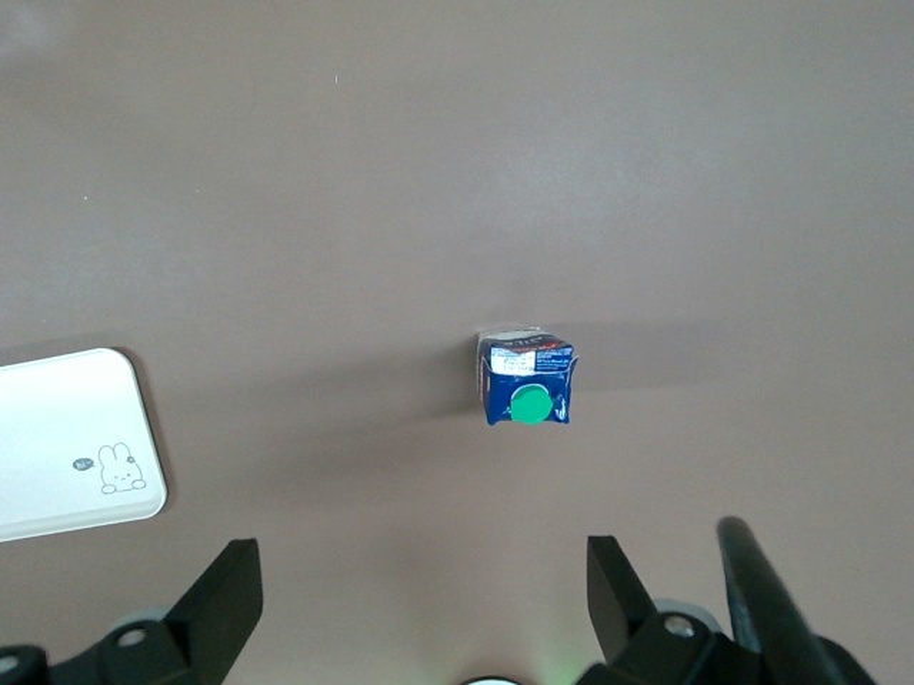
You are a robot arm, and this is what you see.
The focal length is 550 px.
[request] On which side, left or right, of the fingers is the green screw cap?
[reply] Right
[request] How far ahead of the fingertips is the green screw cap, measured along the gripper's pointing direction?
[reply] 0.278m
